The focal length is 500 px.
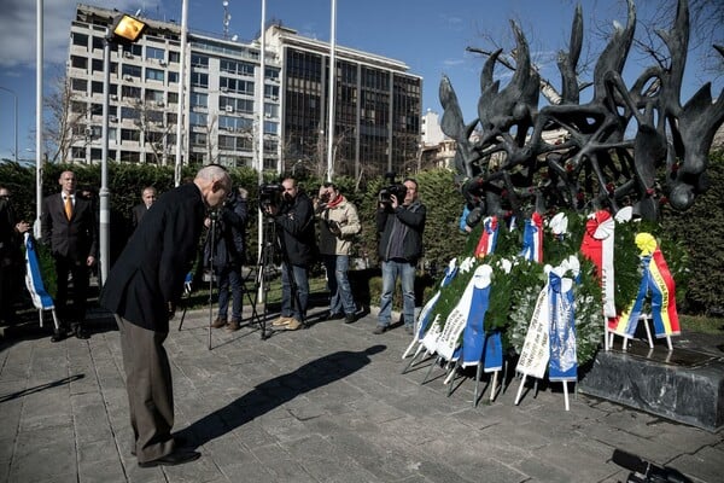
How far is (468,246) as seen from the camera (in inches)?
263

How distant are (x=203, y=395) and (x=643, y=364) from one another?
4.06 meters

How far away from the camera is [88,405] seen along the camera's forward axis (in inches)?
173

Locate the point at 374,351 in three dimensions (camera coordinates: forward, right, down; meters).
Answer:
(6.34, 0.16, 1.41)

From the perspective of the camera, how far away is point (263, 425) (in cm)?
400

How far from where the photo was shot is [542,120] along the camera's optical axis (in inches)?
257

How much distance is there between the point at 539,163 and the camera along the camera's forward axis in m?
7.33

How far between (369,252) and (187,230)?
11.2 meters

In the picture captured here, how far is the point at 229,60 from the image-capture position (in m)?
78.7

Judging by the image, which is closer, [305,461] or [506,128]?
[305,461]

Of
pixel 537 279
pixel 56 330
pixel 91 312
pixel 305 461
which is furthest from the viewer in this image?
pixel 91 312

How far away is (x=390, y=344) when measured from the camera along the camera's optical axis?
265 inches

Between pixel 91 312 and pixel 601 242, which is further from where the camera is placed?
pixel 91 312

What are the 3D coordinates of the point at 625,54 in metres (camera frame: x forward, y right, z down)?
(5.99, 3.19, -2.26)

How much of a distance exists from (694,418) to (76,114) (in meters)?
52.9

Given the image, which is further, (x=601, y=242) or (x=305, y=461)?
(x=601, y=242)

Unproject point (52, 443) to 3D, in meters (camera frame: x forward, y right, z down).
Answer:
(3.62, -2.26, 1.48)

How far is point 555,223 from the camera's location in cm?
582

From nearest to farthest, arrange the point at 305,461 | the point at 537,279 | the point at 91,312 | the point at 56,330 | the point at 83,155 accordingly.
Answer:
1. the point at 305,461
2. the point at 537,279
3. the point at 56,330
4. the point at 91,312
5. the point at 83,155

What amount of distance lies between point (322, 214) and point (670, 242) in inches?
186

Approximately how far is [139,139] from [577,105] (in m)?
70.4

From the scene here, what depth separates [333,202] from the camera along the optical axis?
7.93 metres

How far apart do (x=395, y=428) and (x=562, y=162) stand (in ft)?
14.6
